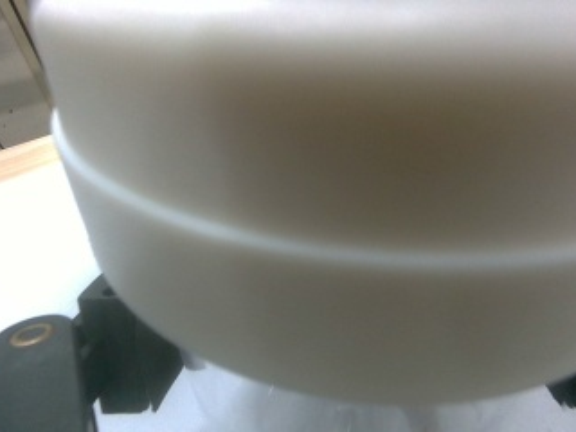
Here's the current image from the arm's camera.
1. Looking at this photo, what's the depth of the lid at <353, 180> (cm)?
4.5 centimeters.
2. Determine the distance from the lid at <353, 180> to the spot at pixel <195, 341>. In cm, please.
3.8 centimeters.
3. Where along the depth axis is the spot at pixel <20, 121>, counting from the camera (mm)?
1171 millimeters.
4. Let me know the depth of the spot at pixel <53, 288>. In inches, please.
6.7 inches.
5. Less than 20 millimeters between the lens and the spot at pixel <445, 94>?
No.
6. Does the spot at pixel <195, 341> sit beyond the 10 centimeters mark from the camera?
No.
